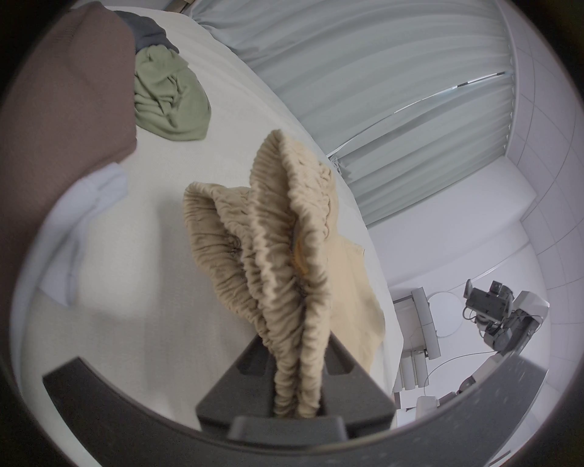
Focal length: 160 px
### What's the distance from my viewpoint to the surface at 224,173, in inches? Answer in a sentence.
From the lens, the surface at 224,173 is about 6.1 inches away.

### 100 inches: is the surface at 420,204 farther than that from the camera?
nope

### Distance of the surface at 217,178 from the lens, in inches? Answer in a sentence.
Looking through the camera, the surface at 217,178 is about 5.6 inches away.

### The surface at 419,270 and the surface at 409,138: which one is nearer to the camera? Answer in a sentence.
Of the surface at 419,270 and the surface at 409,138, nearest the camera position is the surface at 409,138.

